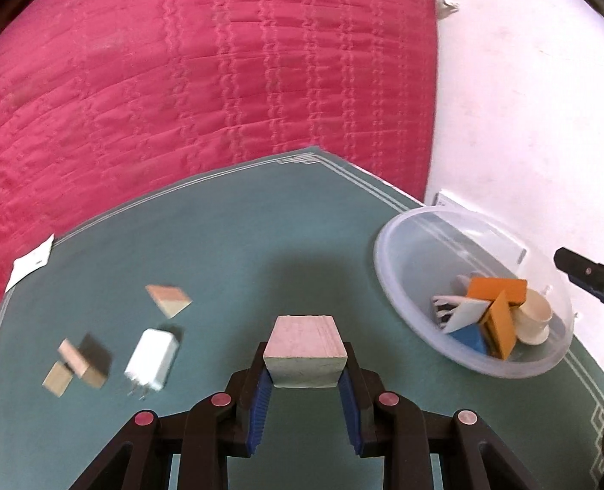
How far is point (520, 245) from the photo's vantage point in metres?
0.621

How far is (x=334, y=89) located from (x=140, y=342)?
658 millimetres

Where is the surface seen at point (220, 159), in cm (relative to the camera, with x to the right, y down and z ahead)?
(-18.0, -19.6, 55.2)

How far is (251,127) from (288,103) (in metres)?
0.105

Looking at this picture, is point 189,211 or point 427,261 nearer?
point 427,261

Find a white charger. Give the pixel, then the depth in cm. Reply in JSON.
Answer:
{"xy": [151, 358], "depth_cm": 16.3}

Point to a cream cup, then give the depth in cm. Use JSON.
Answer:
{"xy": [532, 317], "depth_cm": 15.8}

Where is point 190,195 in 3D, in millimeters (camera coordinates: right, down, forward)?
(-196, -93, 433)

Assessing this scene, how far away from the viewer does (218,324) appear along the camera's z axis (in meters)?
0.214

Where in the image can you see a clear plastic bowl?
(396, 288)

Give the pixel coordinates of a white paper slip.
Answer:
(30, 264)

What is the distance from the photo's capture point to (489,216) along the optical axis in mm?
725

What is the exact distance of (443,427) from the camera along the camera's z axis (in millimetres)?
59

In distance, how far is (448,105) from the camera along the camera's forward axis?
0.713 m

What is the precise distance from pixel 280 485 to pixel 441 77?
1051 millimetres

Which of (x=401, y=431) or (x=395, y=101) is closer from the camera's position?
(x=401, y=431)

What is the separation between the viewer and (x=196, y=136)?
50.2 centimetres

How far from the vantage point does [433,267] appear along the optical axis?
0.256 metres

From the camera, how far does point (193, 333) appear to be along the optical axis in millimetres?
206

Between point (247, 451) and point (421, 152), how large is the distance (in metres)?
0.953

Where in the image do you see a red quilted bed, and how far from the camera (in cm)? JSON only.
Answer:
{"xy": [177, 87], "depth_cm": 42.7}

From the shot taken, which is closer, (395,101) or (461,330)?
(461,330)

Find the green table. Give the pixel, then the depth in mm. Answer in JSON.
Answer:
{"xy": [237, 245], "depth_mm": 304}
